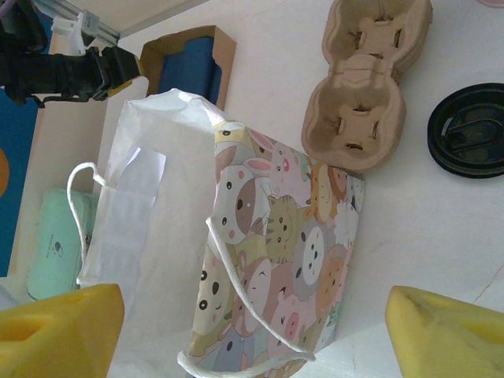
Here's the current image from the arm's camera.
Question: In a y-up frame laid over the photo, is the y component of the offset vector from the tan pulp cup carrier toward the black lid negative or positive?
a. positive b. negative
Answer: b.

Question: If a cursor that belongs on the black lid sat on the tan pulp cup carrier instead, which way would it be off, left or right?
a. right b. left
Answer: b.

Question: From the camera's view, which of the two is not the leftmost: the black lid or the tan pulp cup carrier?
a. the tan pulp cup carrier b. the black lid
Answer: b.

